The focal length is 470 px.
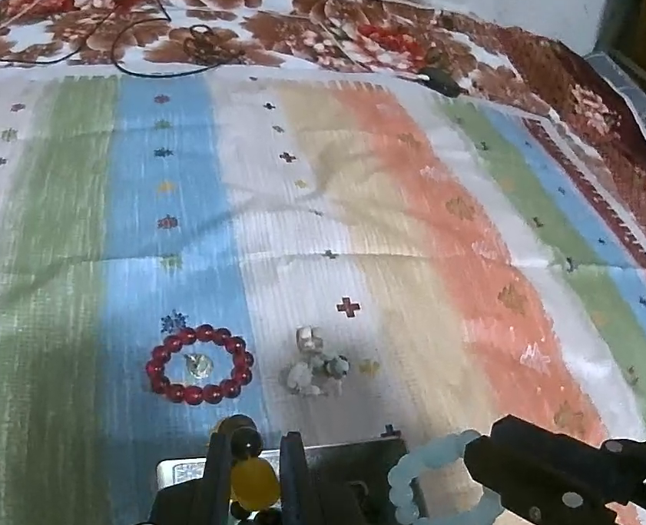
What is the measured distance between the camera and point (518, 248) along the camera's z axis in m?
0.533

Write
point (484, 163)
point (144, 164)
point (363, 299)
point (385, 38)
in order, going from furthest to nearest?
1. point (385, 38)
2. point (484, 163)
3. point (144, 164)
4. point (363, 299)

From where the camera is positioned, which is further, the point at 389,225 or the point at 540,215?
the point at 540,215

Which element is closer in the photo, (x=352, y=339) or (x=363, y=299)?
(x=352, y=339)

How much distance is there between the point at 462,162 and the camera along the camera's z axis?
64.2 centimetres

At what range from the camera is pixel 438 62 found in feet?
2.878

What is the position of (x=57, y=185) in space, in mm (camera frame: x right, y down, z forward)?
(-262, -86, 419)

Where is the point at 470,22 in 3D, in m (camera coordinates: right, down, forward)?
(0.374, -0.592, 1.016)

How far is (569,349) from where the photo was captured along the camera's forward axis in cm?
44.2

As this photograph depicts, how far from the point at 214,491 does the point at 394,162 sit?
53.9 cm

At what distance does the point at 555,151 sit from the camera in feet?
2.669

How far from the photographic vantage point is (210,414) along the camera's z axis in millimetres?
301

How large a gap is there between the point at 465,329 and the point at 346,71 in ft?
1.730

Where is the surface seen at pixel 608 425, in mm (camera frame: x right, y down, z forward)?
(285, 142, 380)

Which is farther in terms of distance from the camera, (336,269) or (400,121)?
(400,121)

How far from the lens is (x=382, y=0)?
0.948 meters

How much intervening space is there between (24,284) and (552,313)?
1.687 feet

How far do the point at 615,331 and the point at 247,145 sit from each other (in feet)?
1.595

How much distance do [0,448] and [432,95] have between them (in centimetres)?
79.8

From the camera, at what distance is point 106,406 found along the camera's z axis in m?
0.280

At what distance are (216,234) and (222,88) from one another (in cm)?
30.6

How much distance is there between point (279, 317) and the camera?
372 mm

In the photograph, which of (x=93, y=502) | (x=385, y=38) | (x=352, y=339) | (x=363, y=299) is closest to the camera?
(x=93, y=502)
